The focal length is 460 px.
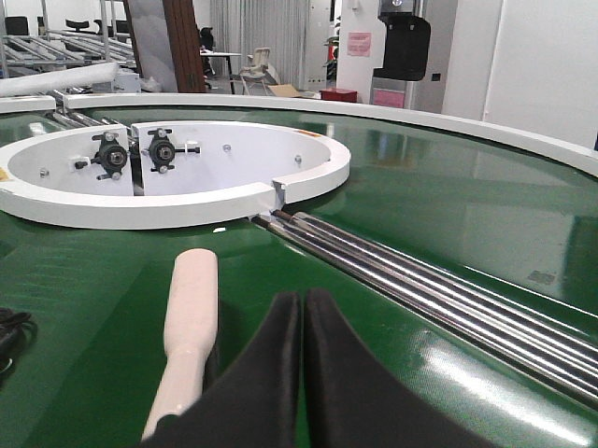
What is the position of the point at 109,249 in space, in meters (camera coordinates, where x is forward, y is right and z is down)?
(0.548, -0.223, 0.048)

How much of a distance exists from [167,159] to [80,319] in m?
0.717

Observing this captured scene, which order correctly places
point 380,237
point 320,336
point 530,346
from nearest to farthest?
point 320,336 < point 530,346 < point 380,237

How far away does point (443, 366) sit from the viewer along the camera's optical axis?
37.6 cm

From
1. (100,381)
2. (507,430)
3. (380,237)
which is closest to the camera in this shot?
(507,430)

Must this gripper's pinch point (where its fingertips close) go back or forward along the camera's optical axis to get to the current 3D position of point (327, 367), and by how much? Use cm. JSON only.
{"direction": "back", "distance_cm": 3.9}

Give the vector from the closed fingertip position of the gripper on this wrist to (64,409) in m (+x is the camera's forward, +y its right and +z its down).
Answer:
(0.201, -0.162, 0.109)

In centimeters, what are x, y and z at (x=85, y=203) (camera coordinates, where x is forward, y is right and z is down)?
(58.6, -26.9, -0.7)

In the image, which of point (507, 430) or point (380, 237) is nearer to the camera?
point (507, 430)

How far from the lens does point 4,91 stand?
1743 millimetres

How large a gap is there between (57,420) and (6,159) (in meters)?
0.580

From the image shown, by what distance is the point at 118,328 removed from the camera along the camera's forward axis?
40.9cm

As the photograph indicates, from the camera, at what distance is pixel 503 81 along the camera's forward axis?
131.48 inches

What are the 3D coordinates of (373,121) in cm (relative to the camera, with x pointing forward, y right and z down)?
(146.6, 23.6, -27.7)

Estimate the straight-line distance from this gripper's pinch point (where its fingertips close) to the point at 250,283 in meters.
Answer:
0.377

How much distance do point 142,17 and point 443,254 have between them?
1.987 metres

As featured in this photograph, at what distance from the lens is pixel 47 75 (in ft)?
5.927

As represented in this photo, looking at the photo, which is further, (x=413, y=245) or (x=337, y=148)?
(x=337, y=148)

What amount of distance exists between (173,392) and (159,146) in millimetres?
908

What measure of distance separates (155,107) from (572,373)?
4.861ft

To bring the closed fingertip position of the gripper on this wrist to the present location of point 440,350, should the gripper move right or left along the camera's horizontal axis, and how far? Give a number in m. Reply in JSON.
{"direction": "right", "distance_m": 0.120}

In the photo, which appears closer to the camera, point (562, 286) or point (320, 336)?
point (320, 336)

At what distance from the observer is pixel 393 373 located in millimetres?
365

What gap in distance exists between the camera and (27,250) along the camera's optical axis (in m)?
0.538

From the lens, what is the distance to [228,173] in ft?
3.729

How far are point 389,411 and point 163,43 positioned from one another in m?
2.170

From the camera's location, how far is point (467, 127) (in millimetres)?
1296
